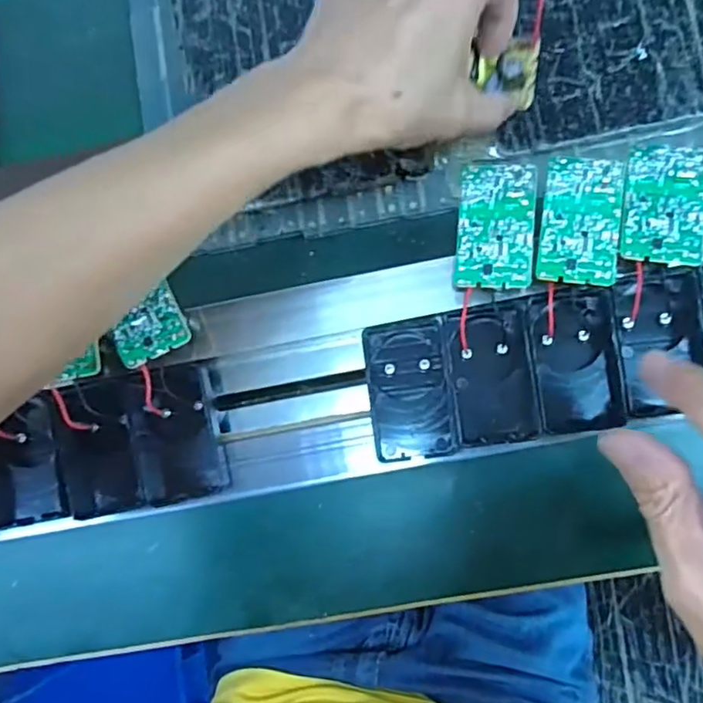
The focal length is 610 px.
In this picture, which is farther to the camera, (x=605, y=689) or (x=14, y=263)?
(x=605, y=689)

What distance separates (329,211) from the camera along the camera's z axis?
401mm

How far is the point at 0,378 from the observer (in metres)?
0.242

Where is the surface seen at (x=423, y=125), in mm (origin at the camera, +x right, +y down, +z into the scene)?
(36, -109, 300)

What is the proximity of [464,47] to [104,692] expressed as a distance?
0.623m

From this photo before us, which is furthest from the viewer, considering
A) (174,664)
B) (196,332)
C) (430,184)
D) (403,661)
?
(174,664)

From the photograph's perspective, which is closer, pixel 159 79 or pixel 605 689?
pixel 159 79

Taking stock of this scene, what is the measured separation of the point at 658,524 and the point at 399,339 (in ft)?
0.526

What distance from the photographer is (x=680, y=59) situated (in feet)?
1.229

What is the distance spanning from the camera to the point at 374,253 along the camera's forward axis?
406 mm

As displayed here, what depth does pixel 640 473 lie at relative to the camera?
8.29 inches

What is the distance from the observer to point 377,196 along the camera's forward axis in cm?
39.9

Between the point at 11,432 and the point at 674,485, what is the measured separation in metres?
0.339

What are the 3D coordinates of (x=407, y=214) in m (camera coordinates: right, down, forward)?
(0.037, -0.089, 0.398)

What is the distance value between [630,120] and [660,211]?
0.113m

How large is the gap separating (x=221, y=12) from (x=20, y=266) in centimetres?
28.1

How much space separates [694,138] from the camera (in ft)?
1.208

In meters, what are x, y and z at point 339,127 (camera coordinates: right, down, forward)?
(-0.004, -0.098, 0.274)

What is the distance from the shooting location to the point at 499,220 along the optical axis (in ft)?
1.000

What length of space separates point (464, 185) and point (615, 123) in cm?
13.5

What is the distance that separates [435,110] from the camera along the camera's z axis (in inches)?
11.73

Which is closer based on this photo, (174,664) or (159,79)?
(159,79)

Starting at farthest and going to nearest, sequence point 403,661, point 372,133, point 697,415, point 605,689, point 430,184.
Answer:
point 605,689 → point 403,661 → point 430,184 → point 372,133 → point 697,415
